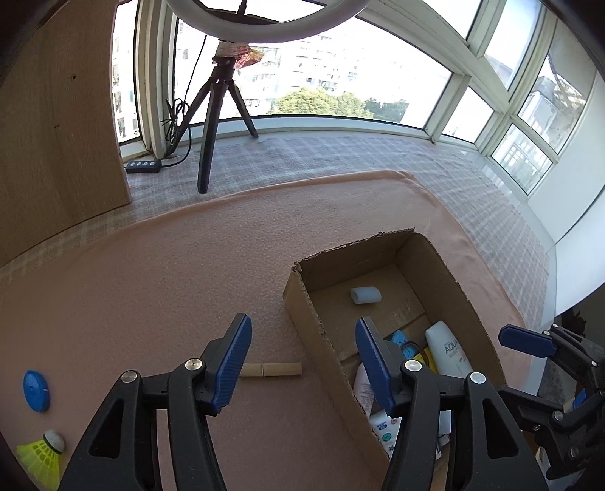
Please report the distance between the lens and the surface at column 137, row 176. 29.2 cm
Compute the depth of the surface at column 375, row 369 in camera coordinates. 8.1 cm
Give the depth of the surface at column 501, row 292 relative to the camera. 33.3 cm
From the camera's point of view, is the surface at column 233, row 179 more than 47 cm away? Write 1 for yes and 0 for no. 0
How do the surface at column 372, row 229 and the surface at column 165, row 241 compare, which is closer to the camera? the surface at column 165, row 241
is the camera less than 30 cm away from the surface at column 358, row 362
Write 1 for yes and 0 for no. 1
